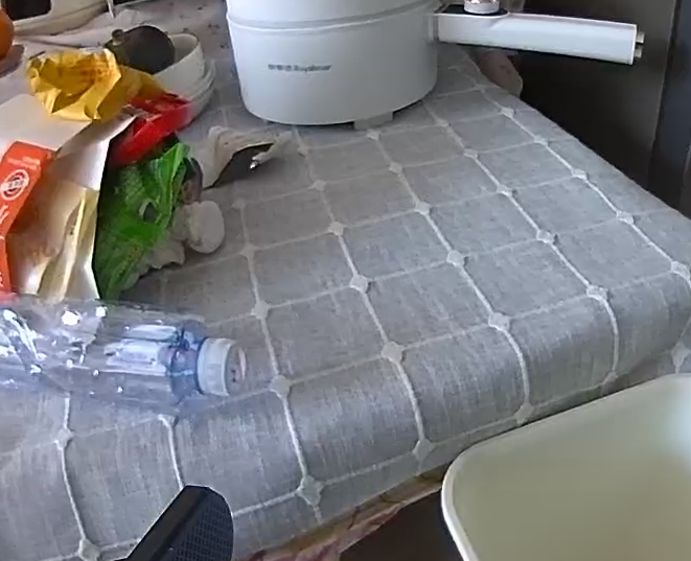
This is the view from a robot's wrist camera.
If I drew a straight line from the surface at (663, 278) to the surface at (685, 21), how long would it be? Close to 12.8 in.
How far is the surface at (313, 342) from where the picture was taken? Estimated at 16.1 in.
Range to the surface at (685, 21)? I'd say 21.6 in.
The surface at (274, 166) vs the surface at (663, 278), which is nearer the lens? The surface at (663, 278) sits closer.
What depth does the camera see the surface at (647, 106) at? Approximately 26.1 in.
